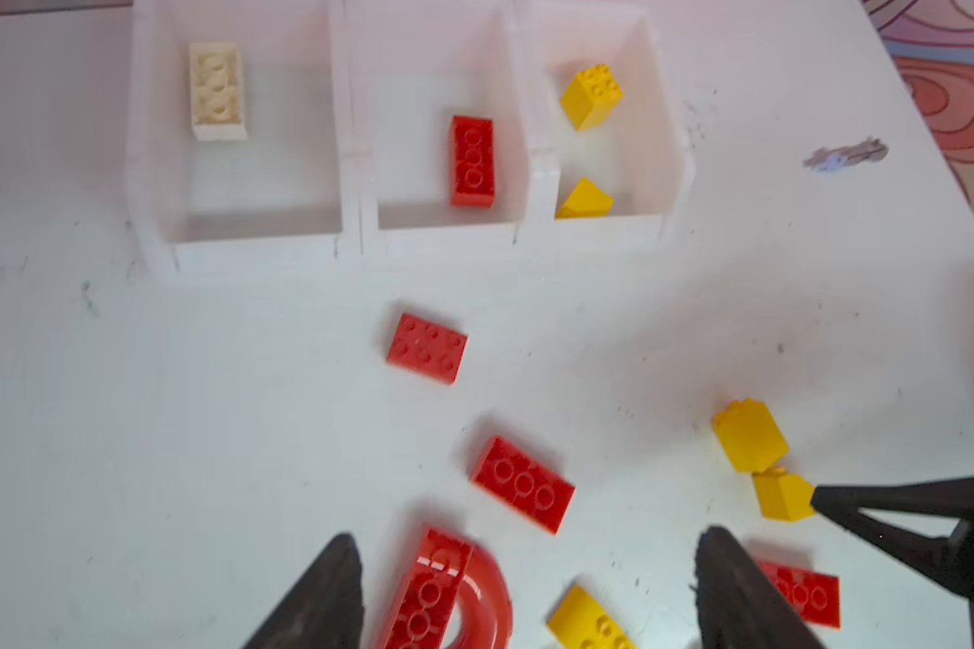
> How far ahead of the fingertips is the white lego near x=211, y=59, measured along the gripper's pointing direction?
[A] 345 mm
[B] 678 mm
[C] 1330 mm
A
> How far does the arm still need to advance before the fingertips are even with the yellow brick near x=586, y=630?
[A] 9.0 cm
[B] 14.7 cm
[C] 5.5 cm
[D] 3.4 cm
B
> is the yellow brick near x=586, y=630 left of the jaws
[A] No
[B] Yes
A
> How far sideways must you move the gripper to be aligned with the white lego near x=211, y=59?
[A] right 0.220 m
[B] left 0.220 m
B
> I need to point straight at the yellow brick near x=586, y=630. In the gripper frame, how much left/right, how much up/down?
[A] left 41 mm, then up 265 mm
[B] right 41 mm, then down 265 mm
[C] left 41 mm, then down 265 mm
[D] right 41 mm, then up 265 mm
B
